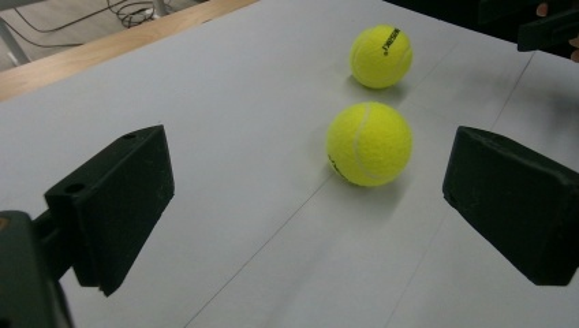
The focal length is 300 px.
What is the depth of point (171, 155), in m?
0.26
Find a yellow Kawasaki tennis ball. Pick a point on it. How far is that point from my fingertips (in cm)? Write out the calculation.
Where the fingertips would meet: at (302, 151), depth ≈ 10.8 cm
Yellow Kawasaki tennis ball: at (380, 51), depth ≈ 29.9 cm
Forward = object depth - fingertip depth = 29.9 - 10.8 = 19.1 cm
Right of the fingertips ≈ 8.8 cm
Down from the fingertips ≈ -11.0 cm
Straight-line distance = sqrt(forward^2 + right^2 + down^2) = sqrt(19.1^2 + 8.8^2 + (-11.0)^2) = 23.7 cm
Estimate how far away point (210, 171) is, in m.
0.25
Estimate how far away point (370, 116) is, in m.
0.21
